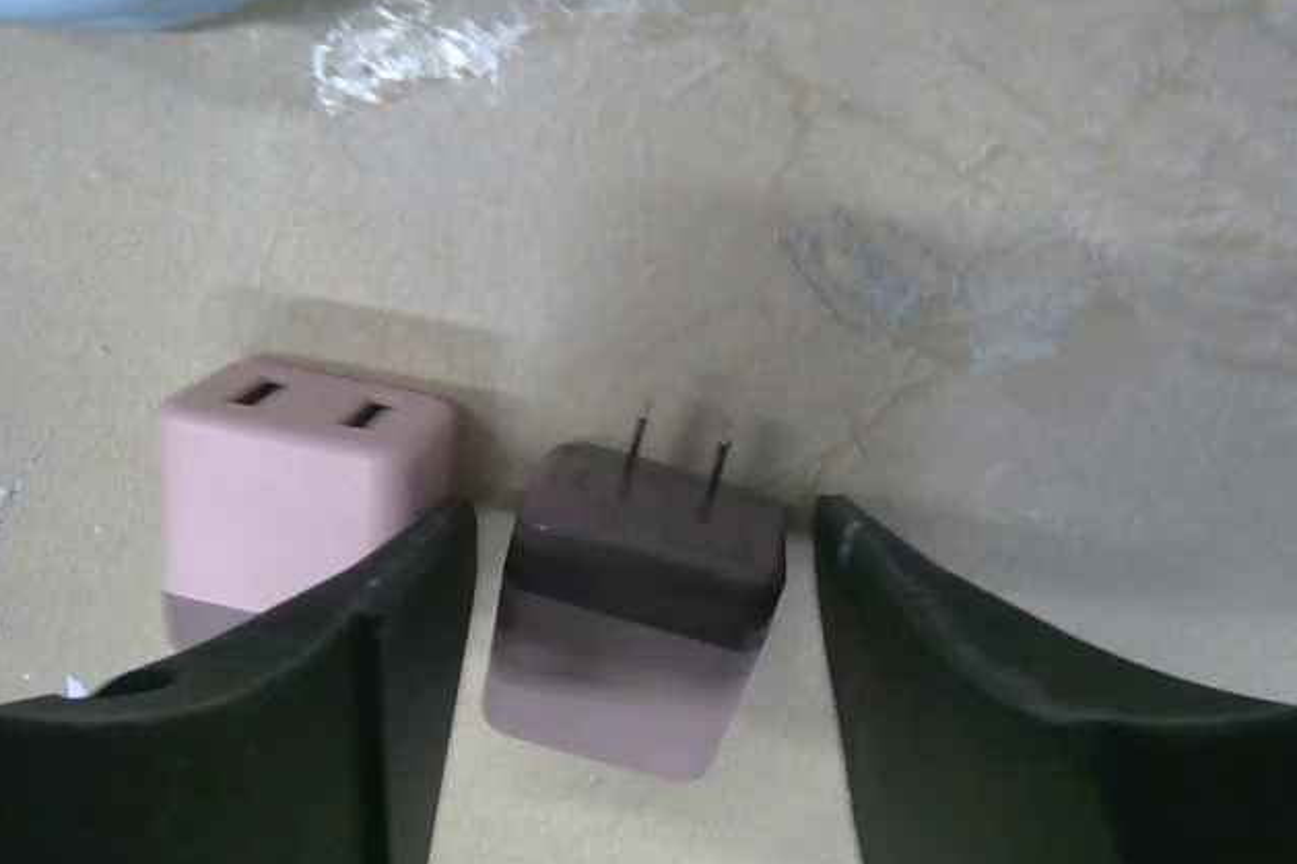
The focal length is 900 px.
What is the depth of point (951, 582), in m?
0.104
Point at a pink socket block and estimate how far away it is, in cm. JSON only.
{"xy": [308, 450], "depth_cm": 12.8}
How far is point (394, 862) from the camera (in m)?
0.099
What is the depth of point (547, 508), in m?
0.132
